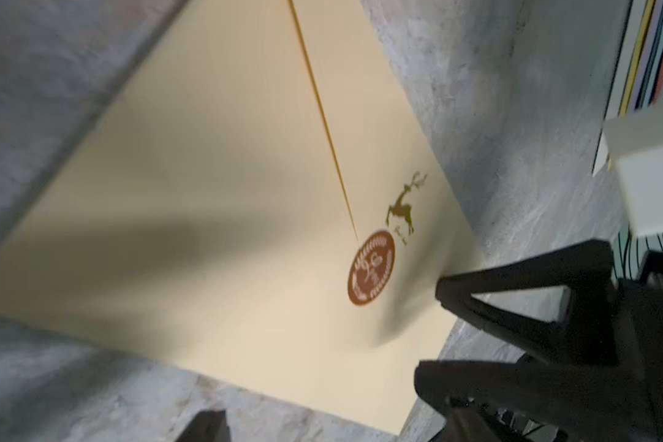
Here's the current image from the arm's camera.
How far in front of the tool tip does the envelope seen at column 243, row 234 sit along the tool axis, ignoring sideways offset? (Unit: centimetres) Digits only.
Answer: 3.7
Is it a move to the right to line the TCP up with the envelope seen at column 243, row 234? Return a boolean.
Answer: false
Relative to the claw's center line in the wrist camera, how far up or down is the envelope seen at column 243, row 234? (Unit: centimetres) Digits only. Positive means up.
Answer: +2.6
